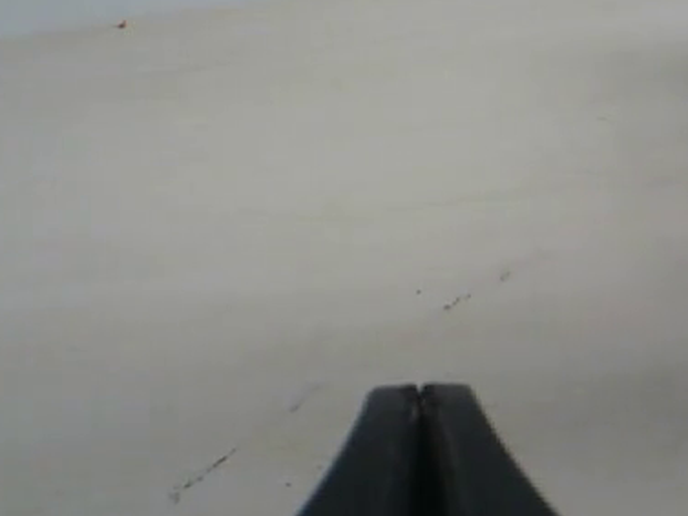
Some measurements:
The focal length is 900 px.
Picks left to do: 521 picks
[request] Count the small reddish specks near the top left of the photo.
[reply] One
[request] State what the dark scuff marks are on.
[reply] The dark scuff marks are on the pale, flat surface.
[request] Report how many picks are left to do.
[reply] 521 picks
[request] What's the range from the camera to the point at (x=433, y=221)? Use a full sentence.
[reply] The range from the camera to the point at (x=433, y=221) is 41.8 cm.
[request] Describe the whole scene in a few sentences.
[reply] A pale, off-white surface fills nearly all of the view, with scattered dark scuffs and marks on it. A dark, tapered gripper reaches in from the bottom edge. The image is somewhat blurry, and no obvious objects are set out to pick up.
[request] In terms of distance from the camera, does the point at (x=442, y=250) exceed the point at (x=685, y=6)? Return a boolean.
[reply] False
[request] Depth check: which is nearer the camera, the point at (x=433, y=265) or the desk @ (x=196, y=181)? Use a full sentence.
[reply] Out of the point at (x=433, y=265) and the desk @ (x=196, y=181), closest to the camera is the point at (x=433, y=265).
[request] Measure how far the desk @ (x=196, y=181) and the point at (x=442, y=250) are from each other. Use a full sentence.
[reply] The direct distance between the desk @ (x=196, y=181) and the point at (x=442, y=250) works out to 15.4 cm.
